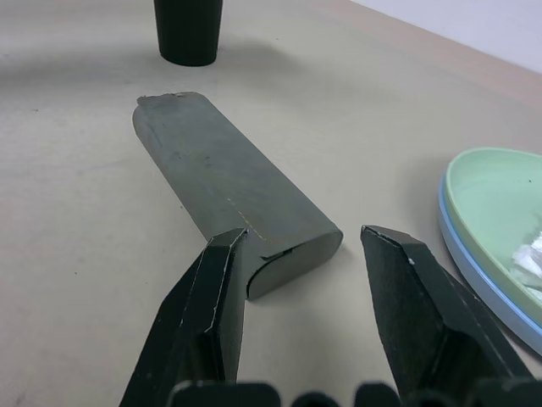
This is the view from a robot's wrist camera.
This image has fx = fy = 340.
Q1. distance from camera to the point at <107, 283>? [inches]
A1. 5.9 inches

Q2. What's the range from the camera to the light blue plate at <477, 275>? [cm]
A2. 16.4 centimeters

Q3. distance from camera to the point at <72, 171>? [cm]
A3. 20.1 centimeters

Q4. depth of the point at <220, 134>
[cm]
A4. 21.2 centimeters

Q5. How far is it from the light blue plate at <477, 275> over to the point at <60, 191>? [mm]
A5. 228 millimeters

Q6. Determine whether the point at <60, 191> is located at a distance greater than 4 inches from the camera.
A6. yes

